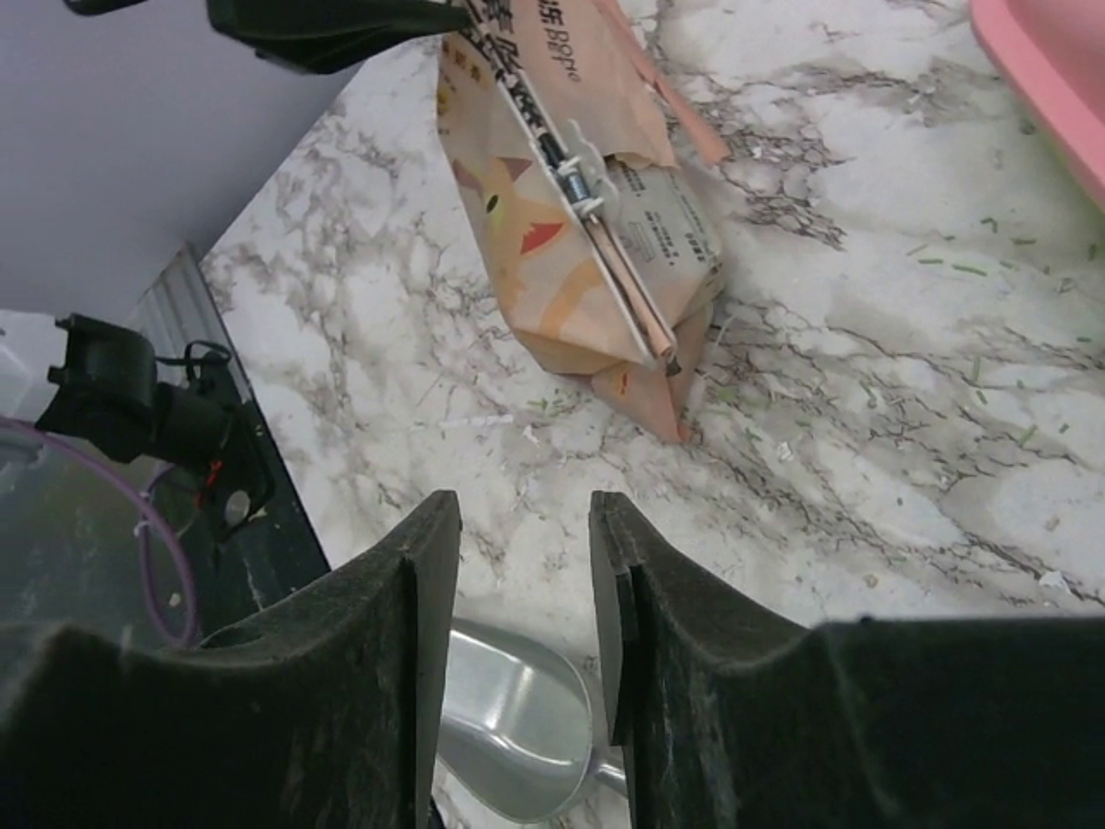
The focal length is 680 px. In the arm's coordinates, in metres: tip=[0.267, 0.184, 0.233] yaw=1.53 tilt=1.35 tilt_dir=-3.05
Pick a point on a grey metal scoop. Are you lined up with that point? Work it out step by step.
Grey metal scoop: at (515, 741)
Going straight down, the gripper lands at: (764, 621)
Error right in the image ≈ -0.142 m
Error up in the image ≈ -0.051 m
Image right, in the arm's axes = (cos(yaw), sin(yaw)) = (cos(1.53), sin(1.53)) = (0.041, 0.999)
Image up, in the arm's axes = (-sin(yaw), cos(yaw)) = (-0.999, 0.041)
Move = error right * image right + error up * image up = -0.142 * (0.041, 0.999) + (-0.051) * (-0.999, 0.041) = (0.045, -0.144) m
Target = tip + move = (0.267, 0.184) + (0.045, -0.144) = (0.312, 0.040) m
Length of the move = sqrt(0.045^2 + (-0.144)^2) = 0.151 m
Lined up (within 0.02 m)? 0.151 >= 0.02, so no
